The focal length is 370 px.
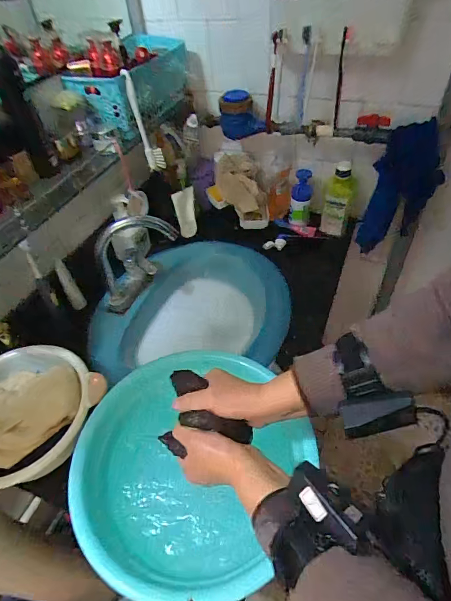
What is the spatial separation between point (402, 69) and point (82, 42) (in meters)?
0.653

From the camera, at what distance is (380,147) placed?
2.711 ft

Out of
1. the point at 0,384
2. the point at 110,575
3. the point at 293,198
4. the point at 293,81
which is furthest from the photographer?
the point at 293,198

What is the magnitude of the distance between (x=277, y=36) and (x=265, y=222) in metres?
0.412

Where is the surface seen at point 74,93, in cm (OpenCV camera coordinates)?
(-28.6, -39.2, 70.1)

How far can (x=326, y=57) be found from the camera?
716 mm

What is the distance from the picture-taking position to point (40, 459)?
55.7 centimetres

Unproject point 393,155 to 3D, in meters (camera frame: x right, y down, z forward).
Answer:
(0.376, -0.324, 0.826)

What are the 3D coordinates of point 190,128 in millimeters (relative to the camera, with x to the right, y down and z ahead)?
(-86, -422, 906)

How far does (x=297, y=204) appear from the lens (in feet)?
3.241

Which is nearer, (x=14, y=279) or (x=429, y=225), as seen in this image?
(x=14, y=279)

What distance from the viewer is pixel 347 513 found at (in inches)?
11.46

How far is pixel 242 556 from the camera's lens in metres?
0.465

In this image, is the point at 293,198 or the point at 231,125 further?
the point at 293,198

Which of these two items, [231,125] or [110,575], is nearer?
[110,575]

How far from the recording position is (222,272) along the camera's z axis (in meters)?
0.946

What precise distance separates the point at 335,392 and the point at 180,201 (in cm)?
67.0

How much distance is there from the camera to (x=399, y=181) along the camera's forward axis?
858mm

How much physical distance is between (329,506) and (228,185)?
0.807 m

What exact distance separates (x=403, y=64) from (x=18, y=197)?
80.8 cm

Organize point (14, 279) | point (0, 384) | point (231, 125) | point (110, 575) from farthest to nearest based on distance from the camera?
1. point (231, 125)
2. point (14, 279)
3. point (0, 384)
4. point (110, 575)

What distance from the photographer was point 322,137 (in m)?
0.826

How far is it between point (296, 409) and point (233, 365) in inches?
8.31
